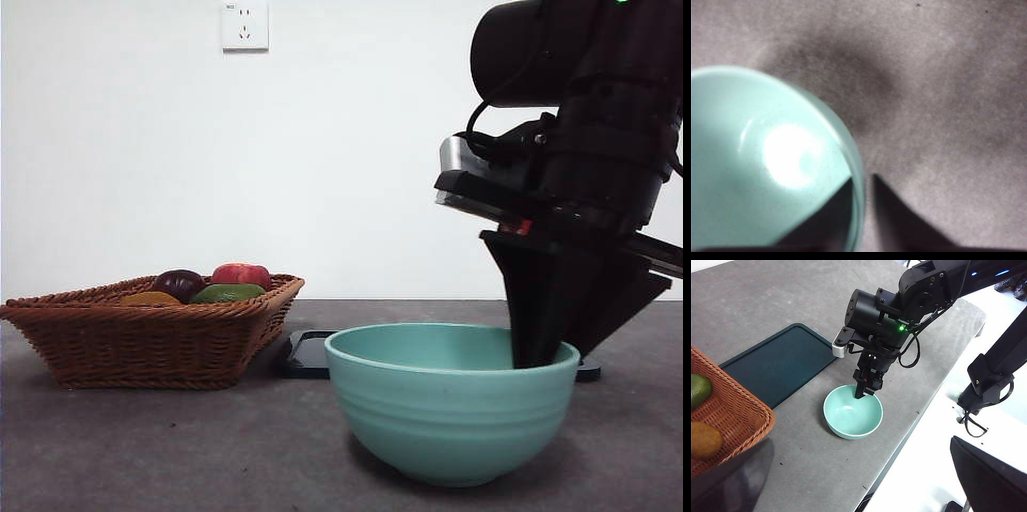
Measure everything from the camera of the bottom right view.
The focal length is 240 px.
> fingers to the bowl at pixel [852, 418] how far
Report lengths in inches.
about 15.8 inches
